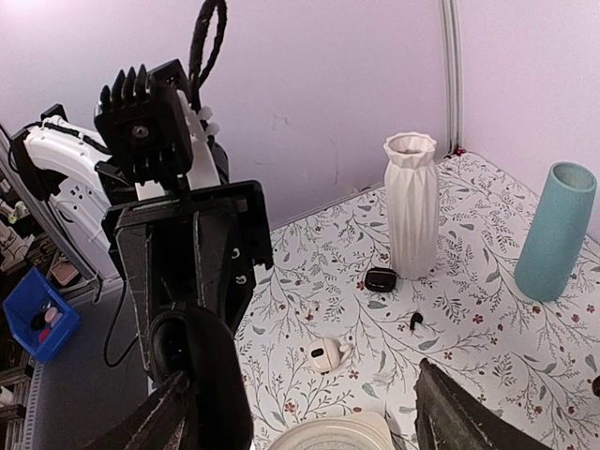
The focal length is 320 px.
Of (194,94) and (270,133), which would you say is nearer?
(194,94)

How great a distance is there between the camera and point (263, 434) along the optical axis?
0.379m

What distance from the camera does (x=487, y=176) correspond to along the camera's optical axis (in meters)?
0.668

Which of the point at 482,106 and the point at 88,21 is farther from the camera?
the point at 482,106

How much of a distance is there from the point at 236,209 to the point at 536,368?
45.9 cm

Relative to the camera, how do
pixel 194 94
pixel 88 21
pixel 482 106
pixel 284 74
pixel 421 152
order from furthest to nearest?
pixel 482 106
pixel 284 74
pixel 88 21
pixel 421 152
pixel 194 94

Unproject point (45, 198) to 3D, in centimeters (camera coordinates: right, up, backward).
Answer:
(-37.3, 3.6, -36.2)

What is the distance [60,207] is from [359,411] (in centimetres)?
51.5

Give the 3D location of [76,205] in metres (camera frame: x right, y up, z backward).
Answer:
(-0.331, 0.026, -0.390)

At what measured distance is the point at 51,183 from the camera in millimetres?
357

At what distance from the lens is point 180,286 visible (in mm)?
187

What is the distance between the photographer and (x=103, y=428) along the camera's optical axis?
1.347 feet

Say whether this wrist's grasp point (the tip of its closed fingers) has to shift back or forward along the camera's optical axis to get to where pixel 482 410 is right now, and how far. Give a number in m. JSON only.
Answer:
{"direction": "back", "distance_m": 0.032}

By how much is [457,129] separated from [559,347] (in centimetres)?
61.3

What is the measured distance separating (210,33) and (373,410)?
669mm

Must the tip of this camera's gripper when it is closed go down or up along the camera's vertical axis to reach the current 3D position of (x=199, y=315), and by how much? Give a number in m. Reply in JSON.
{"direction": "up", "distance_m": 0.019}

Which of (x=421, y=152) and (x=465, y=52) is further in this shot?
(x=465, y=52)

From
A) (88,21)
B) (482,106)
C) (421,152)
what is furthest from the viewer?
(482,106)

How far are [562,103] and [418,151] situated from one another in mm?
347

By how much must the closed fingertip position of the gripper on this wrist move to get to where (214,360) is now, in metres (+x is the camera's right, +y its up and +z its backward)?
(-0.031, 0.005, -0.007)

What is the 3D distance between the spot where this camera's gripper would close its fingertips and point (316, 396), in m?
0.372

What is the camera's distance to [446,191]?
66.4 centimetres

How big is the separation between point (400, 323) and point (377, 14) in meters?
0.606

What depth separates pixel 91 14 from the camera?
0.400 m

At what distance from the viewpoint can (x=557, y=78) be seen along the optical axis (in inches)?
16.24

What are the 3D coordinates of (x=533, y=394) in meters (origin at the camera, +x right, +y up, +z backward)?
(0.318, -0.234, -0.313)

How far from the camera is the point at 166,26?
46.6cm
